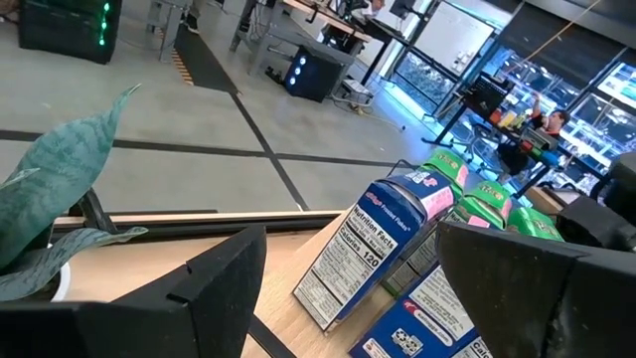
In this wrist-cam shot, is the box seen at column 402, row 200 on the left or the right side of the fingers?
Looks like right.
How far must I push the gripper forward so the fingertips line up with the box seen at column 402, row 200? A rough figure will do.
Looks like 3 in.
